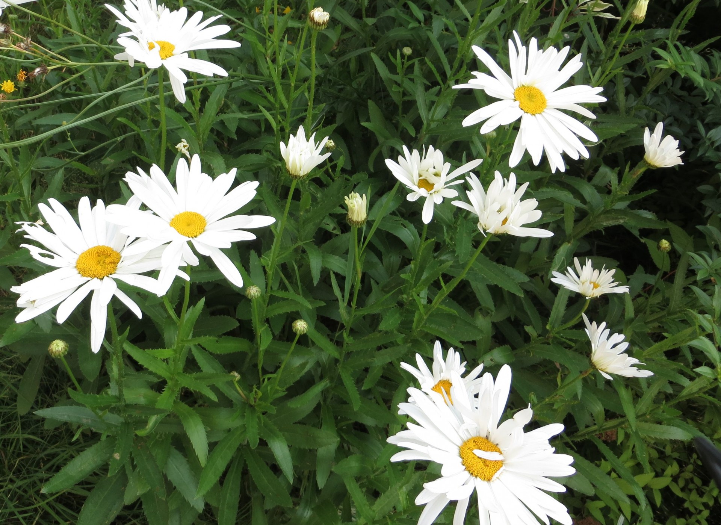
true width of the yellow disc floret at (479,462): 2.6 cm.
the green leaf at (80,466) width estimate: 1.6 cm.
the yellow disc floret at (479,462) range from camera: 41.6 cm.
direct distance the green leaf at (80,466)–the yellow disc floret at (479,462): 28.6 cm.
